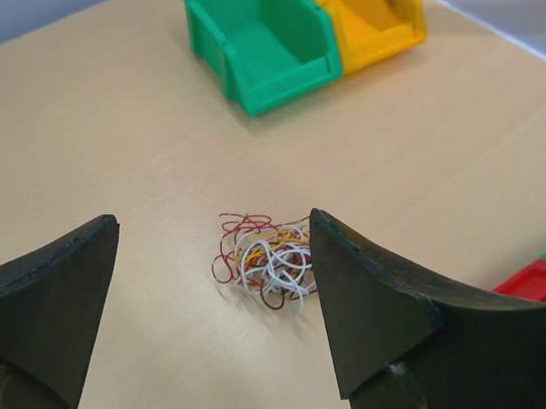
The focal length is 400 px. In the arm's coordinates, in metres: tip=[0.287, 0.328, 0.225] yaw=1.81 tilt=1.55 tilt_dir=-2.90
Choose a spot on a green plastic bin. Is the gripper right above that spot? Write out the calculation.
Green plastic bin: at (265, 37)
Where the gripper would land: (231, 357)
Error right in the picture ≈ 0.050 m
Error up in the picture ≈ 0.378 m
Picture right, in the arm's axes = (cos(yaw), sin(yaw)) = (cos(1.81), sin(1.81)) = (-0.237, 0.972)
Picture up, in the arm's axes = (-sin(yaw), cos(yaw)) = (-0.972, -0.237)
Move = error right · picture right + error up · picture up = 0.050 · (-0.237, 0.972) + 0.378 · (-0.972, -0.237) = (-0.379, -0.041) m
Goal = tip + move = (0.287, 0.328) + (-0.379, -0.041) = (-0.092, 0.287) m
Distance to move = √((-0.379)² + (-0.041)²) = 0.381 m
Lined up (within 0.02 m)? 0.381 ≥ 0.02, so no
